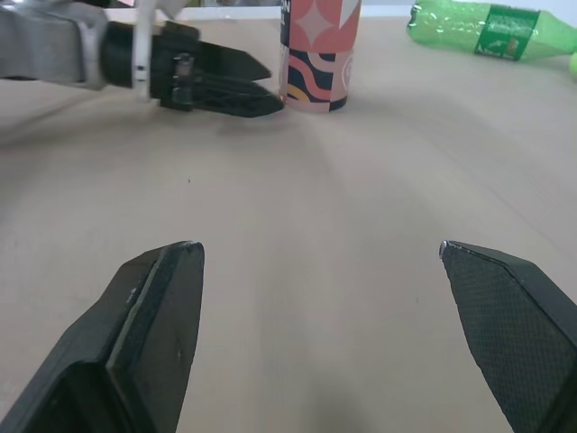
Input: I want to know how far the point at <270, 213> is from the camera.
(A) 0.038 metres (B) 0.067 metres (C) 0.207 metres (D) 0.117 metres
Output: (C) 0.207 metres
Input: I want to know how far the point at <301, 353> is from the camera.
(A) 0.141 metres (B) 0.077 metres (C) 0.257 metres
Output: (A) 0.141 metres
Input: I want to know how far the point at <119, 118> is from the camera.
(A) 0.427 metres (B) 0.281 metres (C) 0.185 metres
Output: (B) 0.281 metres
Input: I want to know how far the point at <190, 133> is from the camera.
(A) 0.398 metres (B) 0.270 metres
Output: (B) 0.270 metres
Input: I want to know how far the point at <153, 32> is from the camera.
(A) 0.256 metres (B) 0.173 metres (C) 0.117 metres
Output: (A) 0.256 metres
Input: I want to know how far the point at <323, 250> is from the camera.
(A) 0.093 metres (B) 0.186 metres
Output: (B) 0.186 metres
